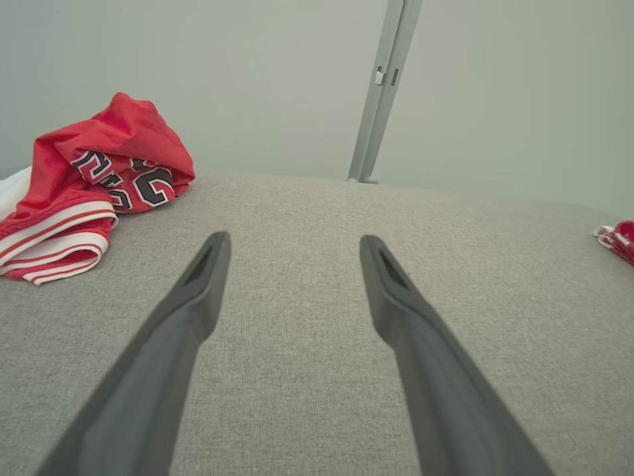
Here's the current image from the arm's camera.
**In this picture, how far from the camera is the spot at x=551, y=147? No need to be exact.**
The z-distance from the camera to the spot at x=551, y=147 is 0.86 m.

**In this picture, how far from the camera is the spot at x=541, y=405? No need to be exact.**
The z-distance from the camera to the spot at x=541, y=405 is 0.23 m.

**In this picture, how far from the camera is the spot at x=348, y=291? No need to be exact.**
The z-distance from the camera to the spot at x=348, y=291 is 0.28 m.

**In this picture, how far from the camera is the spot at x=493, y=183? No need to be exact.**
The z-distance from the camera to the spot at x=493, y=183 is 0.90 m.

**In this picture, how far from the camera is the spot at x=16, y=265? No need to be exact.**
The z-distance from the camera to the spot at x=16, y=265 is 0.22 m.

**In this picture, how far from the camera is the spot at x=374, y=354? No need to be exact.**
The z-distance from the camera to the spot at x=374, y=354 is 0.23 m.

